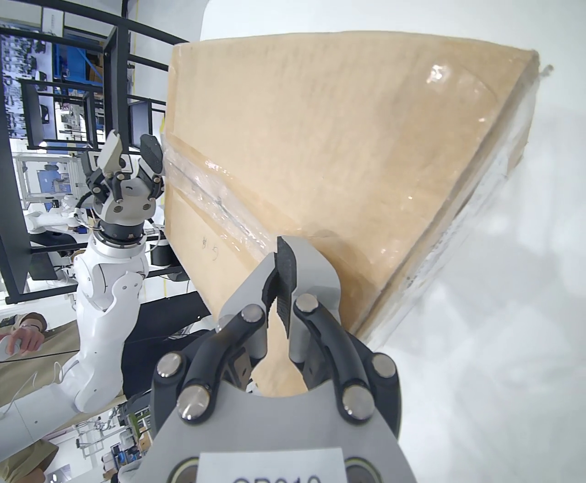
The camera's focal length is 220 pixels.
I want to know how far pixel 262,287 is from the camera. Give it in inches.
~3.9 inches

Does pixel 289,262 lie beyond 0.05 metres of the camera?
Yes

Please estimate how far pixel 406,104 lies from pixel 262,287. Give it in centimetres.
~9.7 centimetres

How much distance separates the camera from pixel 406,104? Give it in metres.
~0.082 metres

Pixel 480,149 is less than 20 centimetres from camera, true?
Yes

